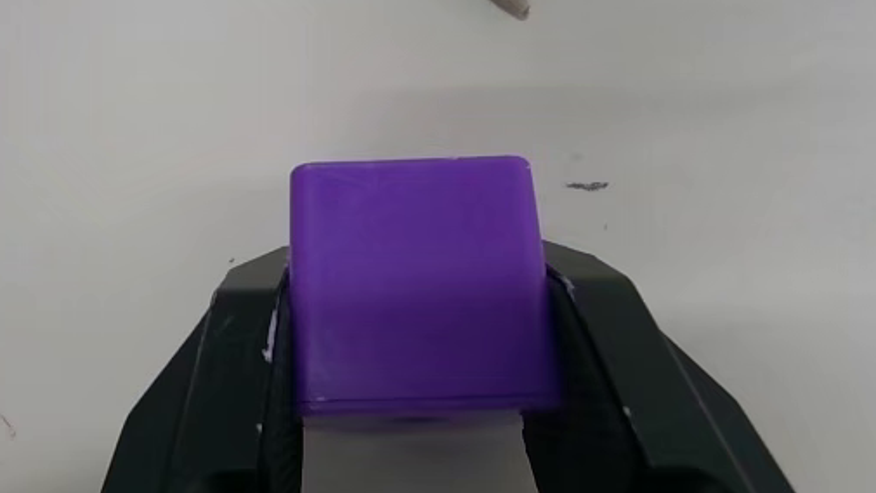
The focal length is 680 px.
**Question:** The purple block: how wide? Give it in cm. A rough figure will do.
**Answer:** approximately 3 centimeters

**Question:** Give the depth of the purple block relative to the camera. Give it in cm. A rough figure will do.
**Answer:** approximately 8 centimeters

